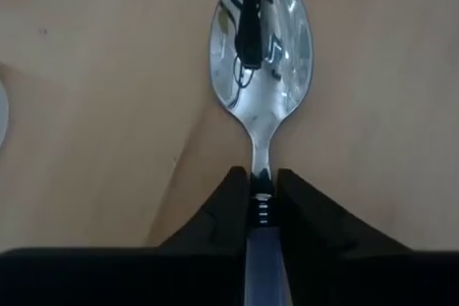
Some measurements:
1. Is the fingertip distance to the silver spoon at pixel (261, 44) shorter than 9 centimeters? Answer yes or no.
yes
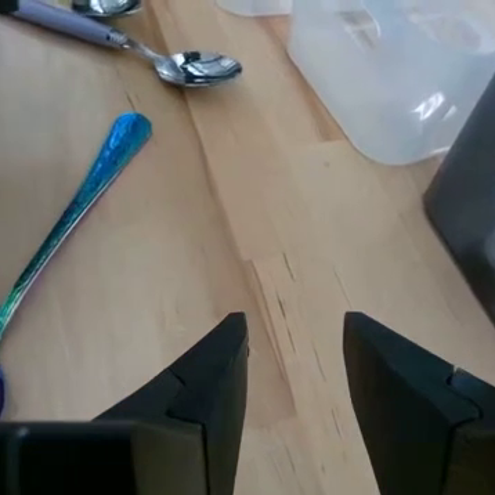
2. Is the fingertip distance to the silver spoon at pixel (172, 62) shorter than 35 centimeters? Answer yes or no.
yes
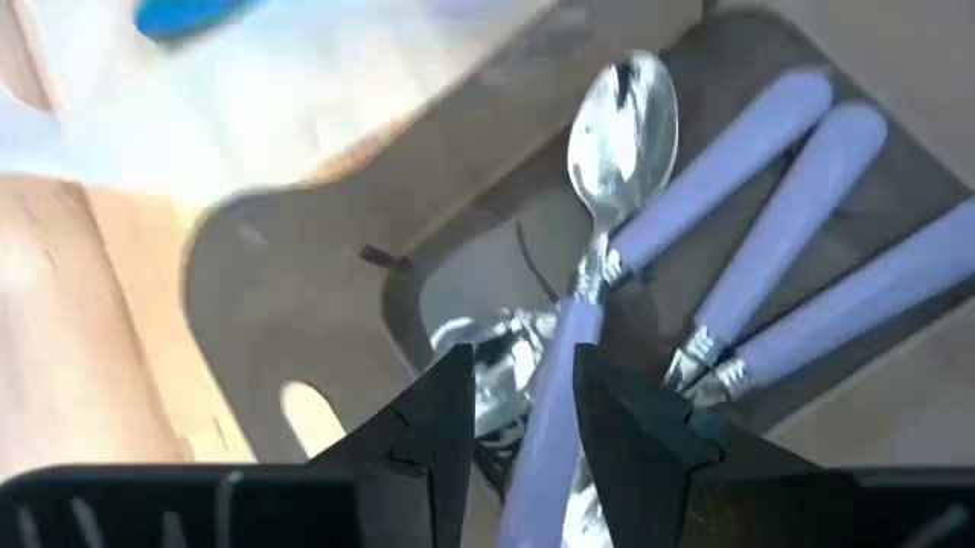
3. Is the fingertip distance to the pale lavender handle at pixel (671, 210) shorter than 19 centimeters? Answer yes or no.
yes
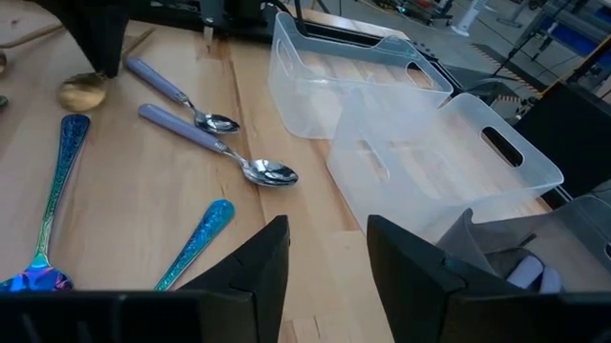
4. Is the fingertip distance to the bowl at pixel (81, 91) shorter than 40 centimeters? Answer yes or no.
yes
